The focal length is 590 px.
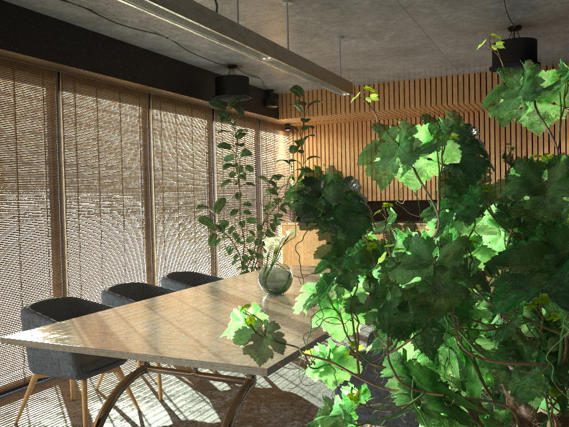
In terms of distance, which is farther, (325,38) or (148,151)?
(148,151)

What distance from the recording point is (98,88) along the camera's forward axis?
6.48 metres

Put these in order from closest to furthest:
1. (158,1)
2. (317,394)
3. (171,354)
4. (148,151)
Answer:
(171,354), (158,1), (317,394), (148,151)

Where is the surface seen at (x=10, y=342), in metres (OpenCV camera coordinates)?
(-1.65, 0.77, 3.53)

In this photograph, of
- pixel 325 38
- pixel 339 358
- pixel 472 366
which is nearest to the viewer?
pixel 472 366

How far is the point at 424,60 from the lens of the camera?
778 centimetres

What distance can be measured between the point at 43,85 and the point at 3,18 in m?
0.82

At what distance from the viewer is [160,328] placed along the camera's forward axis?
12.2 ft

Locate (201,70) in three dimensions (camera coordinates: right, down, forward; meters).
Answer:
(-1.11, -1.91, 7.91)

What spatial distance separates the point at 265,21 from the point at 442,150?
17.7 feet

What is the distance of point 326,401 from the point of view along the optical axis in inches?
33.0

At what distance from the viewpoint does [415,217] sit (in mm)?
10449

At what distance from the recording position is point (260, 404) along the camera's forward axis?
4965 mm

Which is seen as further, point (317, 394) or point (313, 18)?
point (313, 18)

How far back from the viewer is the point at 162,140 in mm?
7494

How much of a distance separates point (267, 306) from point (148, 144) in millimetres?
3573

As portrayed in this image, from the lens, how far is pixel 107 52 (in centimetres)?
625

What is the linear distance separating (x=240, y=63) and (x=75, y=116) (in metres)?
2.42

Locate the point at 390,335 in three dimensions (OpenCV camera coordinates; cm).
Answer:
(14, 16, 77)

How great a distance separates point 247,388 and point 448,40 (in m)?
4.91

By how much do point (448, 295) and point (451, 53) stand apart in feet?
24.1

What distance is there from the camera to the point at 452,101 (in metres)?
8.89

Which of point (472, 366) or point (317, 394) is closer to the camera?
point (472, 366)
